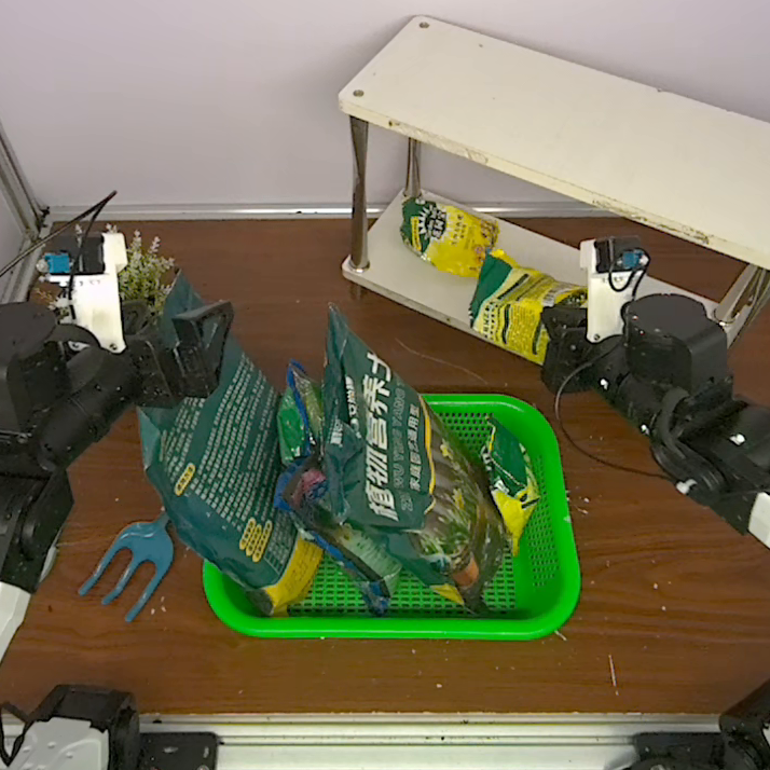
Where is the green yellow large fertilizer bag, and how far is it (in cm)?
(394, 464), 72.6 cm
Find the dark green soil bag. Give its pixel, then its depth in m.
(217, 456), 0.726 m
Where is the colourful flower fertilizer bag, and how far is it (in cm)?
(302, 427), 78.2 cm
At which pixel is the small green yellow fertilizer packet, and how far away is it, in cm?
(510, 467), 84.9 cm
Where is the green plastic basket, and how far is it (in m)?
(331, 601), 0.854 m
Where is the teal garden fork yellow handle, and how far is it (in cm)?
(137, 541), 89.0 cm
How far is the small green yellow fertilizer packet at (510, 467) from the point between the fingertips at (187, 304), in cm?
39.9
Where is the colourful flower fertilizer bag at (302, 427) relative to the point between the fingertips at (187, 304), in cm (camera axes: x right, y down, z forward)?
9.5, 12.6, 9.3
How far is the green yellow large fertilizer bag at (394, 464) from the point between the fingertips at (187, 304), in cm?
24.0
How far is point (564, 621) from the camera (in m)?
0.754
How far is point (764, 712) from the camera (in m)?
0.646
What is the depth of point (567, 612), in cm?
75.7
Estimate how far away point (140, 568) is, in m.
0.879
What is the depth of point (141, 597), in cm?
85.8
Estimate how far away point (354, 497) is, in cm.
64.1
